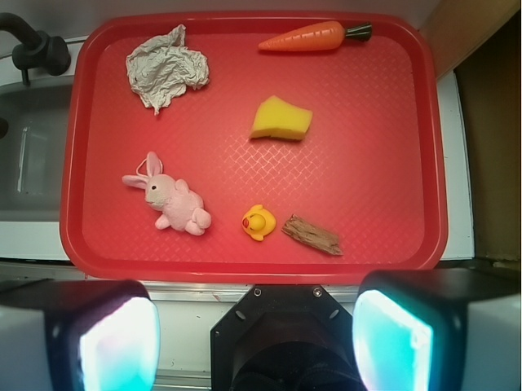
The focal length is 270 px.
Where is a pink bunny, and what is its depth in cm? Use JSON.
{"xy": [170, 198], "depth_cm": 28.3}
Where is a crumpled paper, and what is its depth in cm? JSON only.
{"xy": [165, 73], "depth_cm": 31.6}
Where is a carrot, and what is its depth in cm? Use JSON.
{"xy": [314, 37], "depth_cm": 30.5}
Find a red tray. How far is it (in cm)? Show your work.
Location: (375, 203)
Endpoints: (67, 147), (441, 147)
Apparent size = 441 − 67 = 374 px
Actual size ≈ 43.3 cm
Distance = focal length × actual size / apparent size = 270 × 43.3 / 374 = 31.3 cm
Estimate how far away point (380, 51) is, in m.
0.320
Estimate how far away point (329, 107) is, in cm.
31.4
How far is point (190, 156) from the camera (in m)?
0.313
